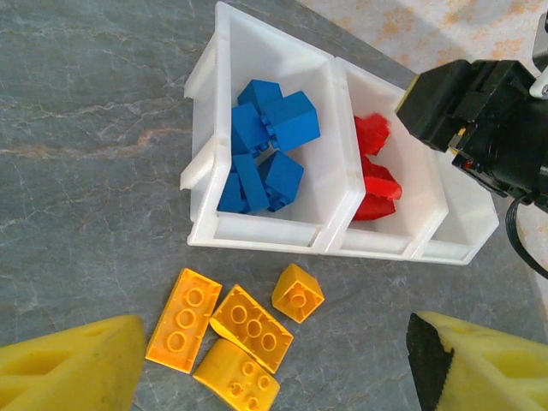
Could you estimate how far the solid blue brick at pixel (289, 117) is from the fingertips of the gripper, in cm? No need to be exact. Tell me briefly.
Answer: 22 cm from the fingertips.
